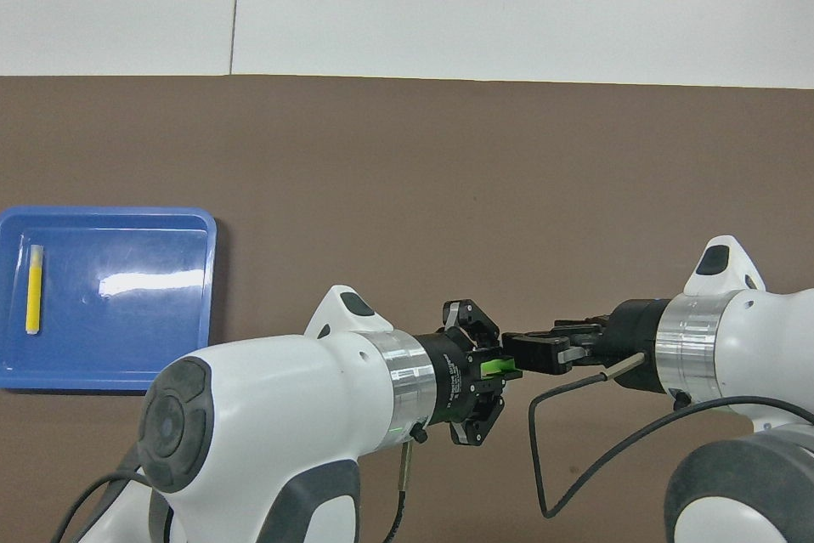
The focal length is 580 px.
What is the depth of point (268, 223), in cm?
89.6
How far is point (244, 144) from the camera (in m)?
0.913
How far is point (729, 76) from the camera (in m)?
0.938
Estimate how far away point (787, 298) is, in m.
0.375
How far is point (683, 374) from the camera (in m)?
0.410
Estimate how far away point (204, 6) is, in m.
0.948
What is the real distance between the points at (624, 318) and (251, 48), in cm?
79.3
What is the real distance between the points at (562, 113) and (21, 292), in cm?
86.9
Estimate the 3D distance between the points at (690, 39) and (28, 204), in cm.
107.0
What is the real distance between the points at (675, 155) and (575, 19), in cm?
28.1
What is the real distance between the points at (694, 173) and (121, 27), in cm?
95.0
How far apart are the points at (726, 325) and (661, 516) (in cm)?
55.3
